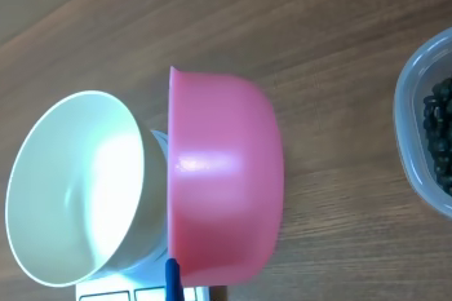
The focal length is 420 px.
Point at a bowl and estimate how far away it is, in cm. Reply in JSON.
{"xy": [88, 178], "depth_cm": 42.2}
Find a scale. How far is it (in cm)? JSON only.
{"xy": [119, 300], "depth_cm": 39.9}
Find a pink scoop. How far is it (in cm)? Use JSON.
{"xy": [225, 163], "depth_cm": 11.0}
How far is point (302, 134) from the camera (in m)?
0.35
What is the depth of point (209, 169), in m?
0.11
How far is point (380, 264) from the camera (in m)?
0.30
